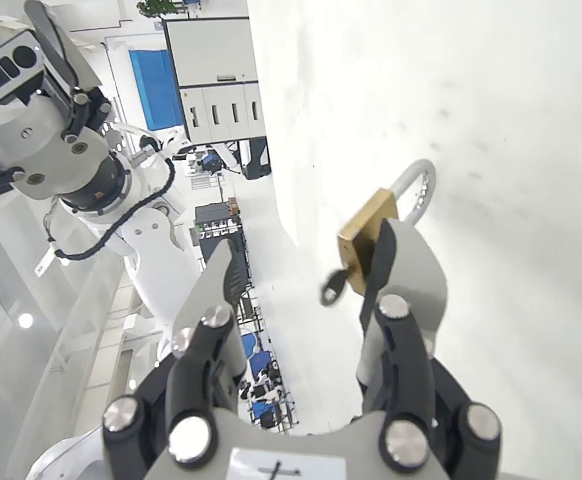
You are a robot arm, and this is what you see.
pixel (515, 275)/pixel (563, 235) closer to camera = pixel (563, 235)
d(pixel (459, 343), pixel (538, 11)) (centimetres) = 15.9
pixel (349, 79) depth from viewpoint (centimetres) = 21.3
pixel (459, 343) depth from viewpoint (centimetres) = 17.1
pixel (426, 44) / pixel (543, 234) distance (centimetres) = 10.2
